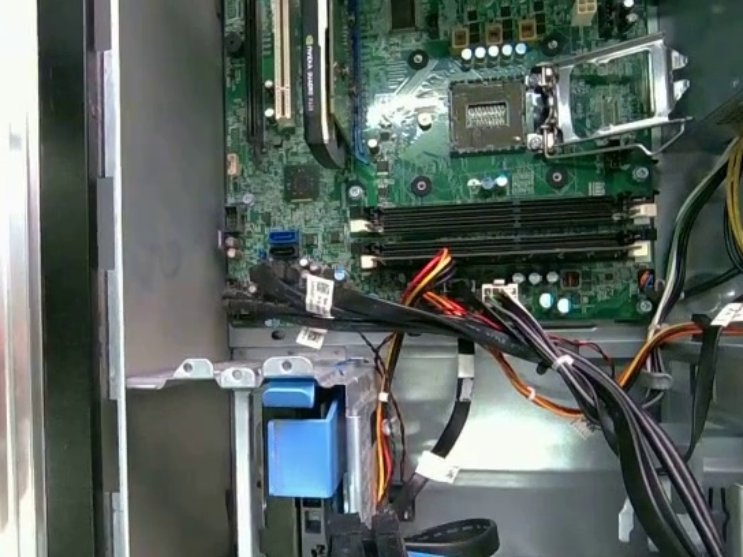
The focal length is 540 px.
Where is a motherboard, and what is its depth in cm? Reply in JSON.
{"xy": [399, 129], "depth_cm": 31.6}
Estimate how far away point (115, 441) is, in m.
0.186
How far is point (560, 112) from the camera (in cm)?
29.2
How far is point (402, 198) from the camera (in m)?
0.316
